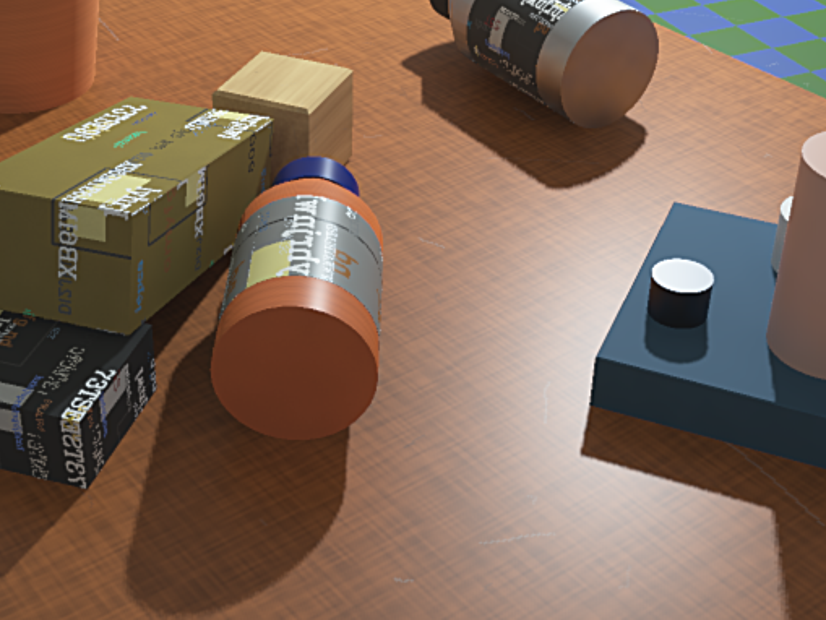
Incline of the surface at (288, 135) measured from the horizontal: 90 deg
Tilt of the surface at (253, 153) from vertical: 0 deg
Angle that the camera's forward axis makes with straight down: 55 deg
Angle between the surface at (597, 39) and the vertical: 0 deg
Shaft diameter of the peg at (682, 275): 2 cm
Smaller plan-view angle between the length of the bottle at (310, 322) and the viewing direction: 1 deg
